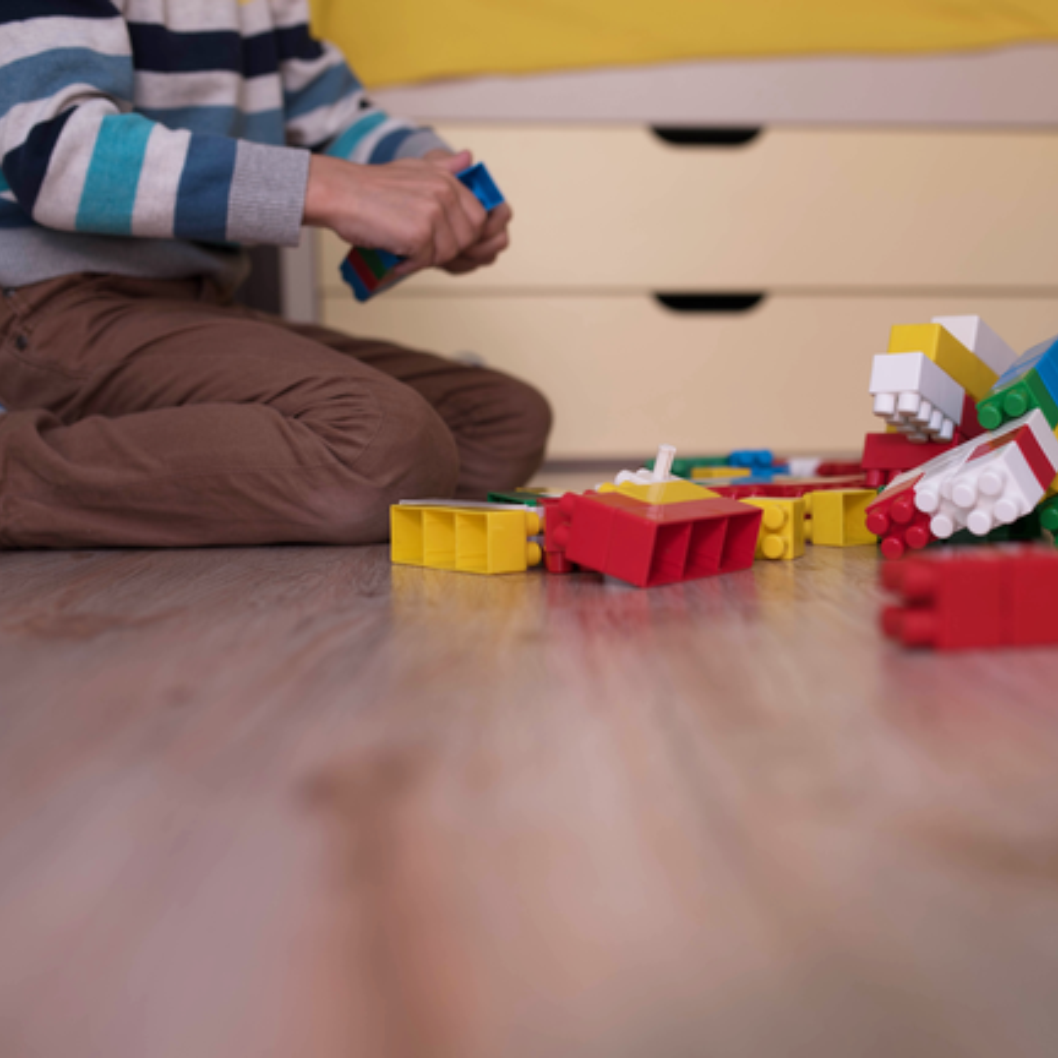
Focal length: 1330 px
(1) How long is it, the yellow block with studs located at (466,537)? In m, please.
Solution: 0.077 metres
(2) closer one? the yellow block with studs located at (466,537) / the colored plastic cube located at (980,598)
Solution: the colored plastic cube
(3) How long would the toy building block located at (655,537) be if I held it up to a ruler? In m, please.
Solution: 0.099 metres
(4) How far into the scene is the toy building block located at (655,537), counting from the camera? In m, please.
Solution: 0.615 metres
